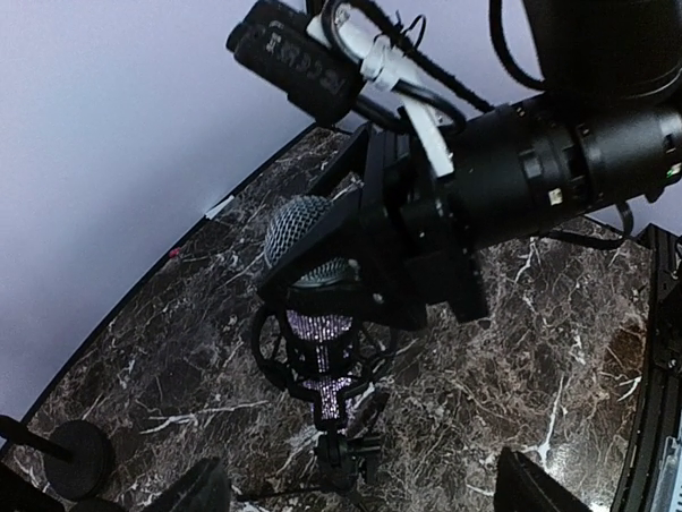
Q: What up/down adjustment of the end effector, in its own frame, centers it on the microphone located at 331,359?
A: down 55 mm
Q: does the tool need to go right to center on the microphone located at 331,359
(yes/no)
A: no
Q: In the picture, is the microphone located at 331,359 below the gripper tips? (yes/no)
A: no
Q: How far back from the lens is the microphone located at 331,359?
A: about 232 mm
